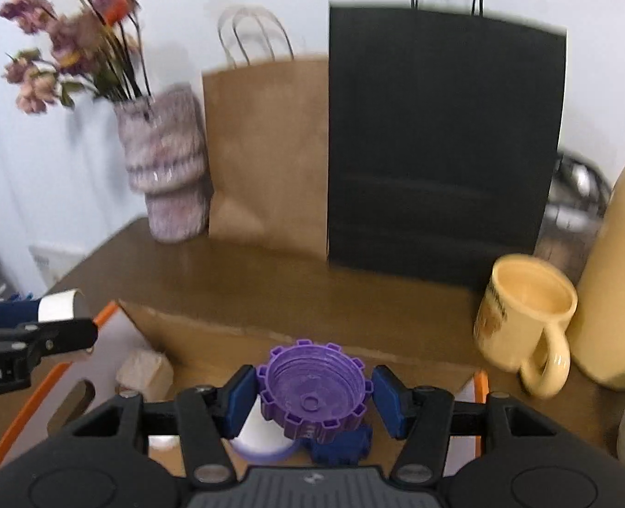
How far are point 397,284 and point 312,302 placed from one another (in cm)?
10.9

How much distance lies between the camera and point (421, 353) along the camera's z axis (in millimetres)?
321

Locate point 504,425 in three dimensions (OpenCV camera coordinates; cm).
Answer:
(4.7, 4.0, 6.6)

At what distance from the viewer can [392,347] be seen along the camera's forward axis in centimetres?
33.0

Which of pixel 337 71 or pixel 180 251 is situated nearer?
pixel 337 71

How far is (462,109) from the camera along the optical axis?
12.01 inches

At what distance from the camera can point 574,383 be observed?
0.848ft

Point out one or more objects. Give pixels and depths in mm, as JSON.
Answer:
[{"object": "purple toothed cap", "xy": [314, 395], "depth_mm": 138}, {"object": "white-and-purple lid", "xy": [259, 439], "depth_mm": 238}, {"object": "beige block", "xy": [146, 370], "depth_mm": 270}, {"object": "yellow mug", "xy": [526, 314], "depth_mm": 253}]

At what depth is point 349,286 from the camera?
417 mm

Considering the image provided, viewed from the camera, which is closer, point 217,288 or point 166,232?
point 217,288

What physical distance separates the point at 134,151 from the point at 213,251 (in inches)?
7.81

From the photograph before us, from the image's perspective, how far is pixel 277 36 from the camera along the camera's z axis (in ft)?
1.366

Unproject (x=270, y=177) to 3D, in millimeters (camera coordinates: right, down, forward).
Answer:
(-57, -106, 460)

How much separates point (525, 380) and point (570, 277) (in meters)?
0.174

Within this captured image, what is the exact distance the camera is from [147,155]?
0.445 meters

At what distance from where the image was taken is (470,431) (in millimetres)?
83

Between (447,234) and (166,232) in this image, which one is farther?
(166,232)

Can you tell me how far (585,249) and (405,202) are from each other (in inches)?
9.04
